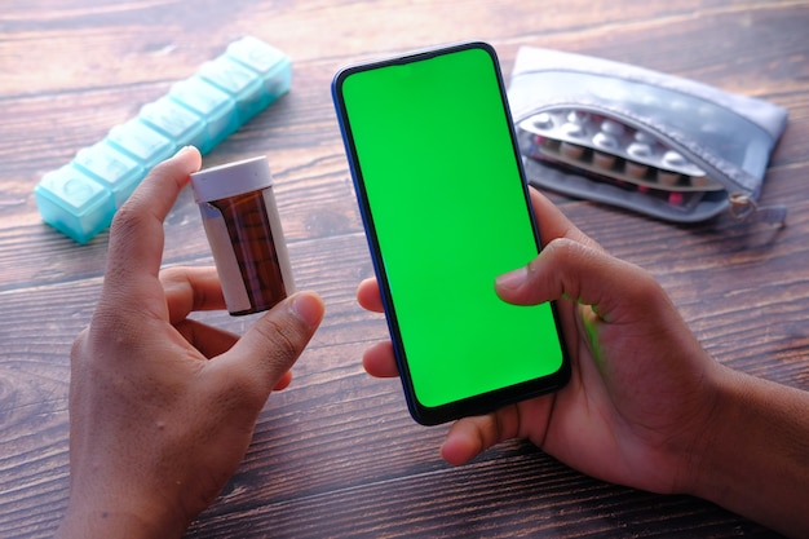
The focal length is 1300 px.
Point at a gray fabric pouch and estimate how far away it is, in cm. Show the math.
Position in the image: (642, 137)
Endpoints: (511, 101), (785, 207)
Size in the image = sqrt((785 - 511)^2 + (207 - 101)^2) = 294 px
Physical size ≈ 15.5 cm
Depth = focal length * physical size / size in the image = 1300 * 15.5 / 294 = 68.5 cm
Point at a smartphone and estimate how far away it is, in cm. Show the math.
Position in the image: (449, 229)
Endpoints: (410, 53), (487, 410)
Size in the image = sqrt((487 - 410)^2 + (410 - 53)^2) = 365 px
Physical size ≈ 16.1 cm
Depth = focal length * physical size / size in the image = 1300 * 16.1 / 365 = 57.3 cm
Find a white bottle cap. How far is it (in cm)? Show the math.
Position in the image: (231, 180)
Endpoints: (191, 188), (269, 171)
Size in the image = sqrt((269 - 191)^2 + (188 - 171)^2) = 80 px
Physical size ≈ 3.2 cm
Depth = focal length * physical size / size in the image = 1300 * 3.2 / 80 = 52.0 cm
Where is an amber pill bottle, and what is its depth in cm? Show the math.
Position in the image: (244, 234)
Endpoints: (228, 164), (262, 309)
Size in the image = sqrt((262 - 228)^2 + (309 - 164)^2) = 149 px
Physical size ≈ 6.2 cm
Depth = focal length * physical size / size in the image = 1300 * 6.2 / 149 = 54.1 cm
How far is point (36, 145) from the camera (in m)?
0.69
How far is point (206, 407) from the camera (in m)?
0.51
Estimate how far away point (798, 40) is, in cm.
78.5
